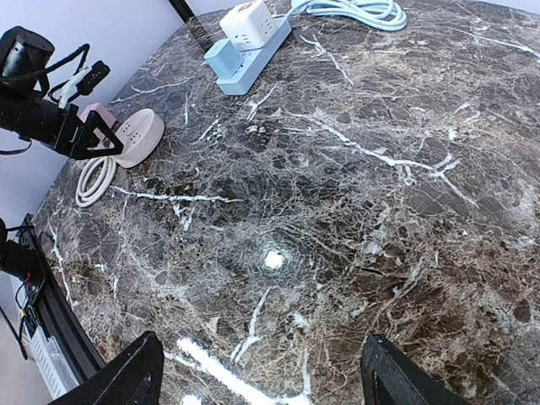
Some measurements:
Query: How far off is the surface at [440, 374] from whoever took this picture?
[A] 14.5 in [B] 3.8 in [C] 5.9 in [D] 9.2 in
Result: [C]
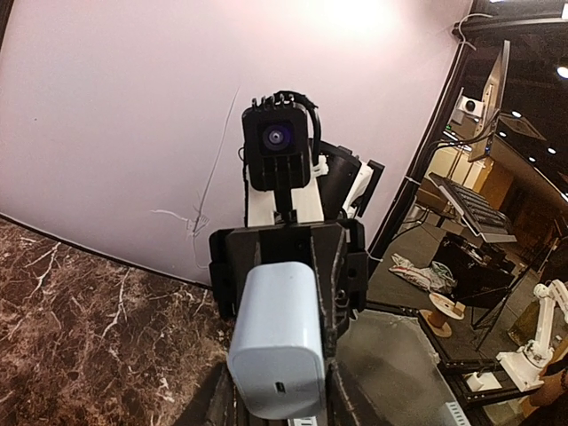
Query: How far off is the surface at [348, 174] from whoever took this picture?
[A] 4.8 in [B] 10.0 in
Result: [B]
